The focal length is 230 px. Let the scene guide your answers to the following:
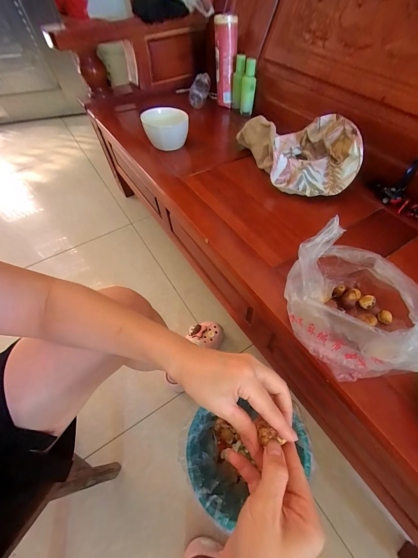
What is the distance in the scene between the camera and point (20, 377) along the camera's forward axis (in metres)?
0.33

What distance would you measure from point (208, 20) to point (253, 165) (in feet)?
2.00

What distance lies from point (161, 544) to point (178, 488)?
0.344 feet

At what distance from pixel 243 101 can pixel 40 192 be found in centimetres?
141.6

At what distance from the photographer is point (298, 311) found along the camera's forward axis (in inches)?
12.19

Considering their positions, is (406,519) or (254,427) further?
(406,519)

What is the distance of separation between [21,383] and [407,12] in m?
1.04

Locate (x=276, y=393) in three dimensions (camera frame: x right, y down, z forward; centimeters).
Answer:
(6.7, 11.3, 21.8)

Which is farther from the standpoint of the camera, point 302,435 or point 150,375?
point 150,375

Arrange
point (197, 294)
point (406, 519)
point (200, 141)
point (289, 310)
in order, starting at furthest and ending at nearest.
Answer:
point (197, 294) → point (200, 141) → point (406, 519) → point (289, 310)

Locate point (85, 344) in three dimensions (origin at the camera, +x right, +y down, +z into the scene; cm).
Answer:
(-14.7, 8.1, 28.4)

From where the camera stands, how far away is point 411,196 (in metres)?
0.57

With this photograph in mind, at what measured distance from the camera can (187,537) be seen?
0.51 metres

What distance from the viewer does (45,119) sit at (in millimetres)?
1572

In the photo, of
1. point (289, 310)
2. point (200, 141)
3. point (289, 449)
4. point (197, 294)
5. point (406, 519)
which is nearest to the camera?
point (289, 449)

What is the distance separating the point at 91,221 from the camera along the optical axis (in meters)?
1.58

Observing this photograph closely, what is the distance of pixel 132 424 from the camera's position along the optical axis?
0.67 m

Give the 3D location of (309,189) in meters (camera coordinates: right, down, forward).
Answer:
(0.265, -0.229, 0.606)

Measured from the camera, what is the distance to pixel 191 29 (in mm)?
917

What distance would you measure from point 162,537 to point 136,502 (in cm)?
9.8

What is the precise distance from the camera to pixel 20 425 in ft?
1.09

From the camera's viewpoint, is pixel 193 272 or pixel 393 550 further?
pixel 193 272

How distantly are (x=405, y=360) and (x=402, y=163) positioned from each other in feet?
1.88
